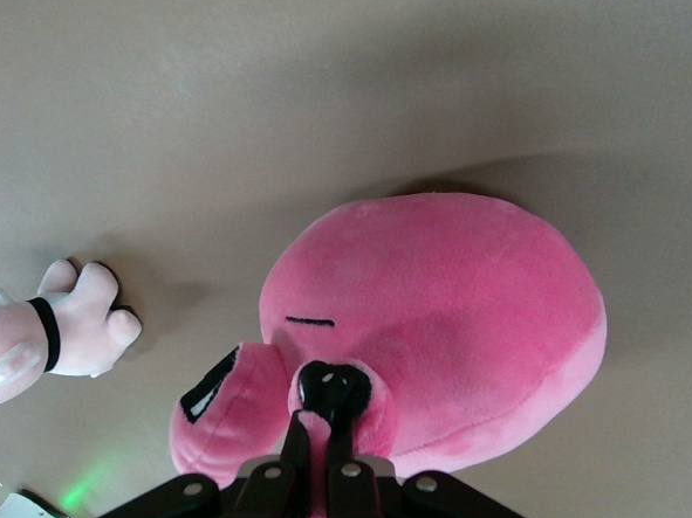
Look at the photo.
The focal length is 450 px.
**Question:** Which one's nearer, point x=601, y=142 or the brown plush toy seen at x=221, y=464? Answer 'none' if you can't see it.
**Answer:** none

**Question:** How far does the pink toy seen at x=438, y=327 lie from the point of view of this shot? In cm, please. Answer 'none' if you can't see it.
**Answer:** 17.8 centimeters

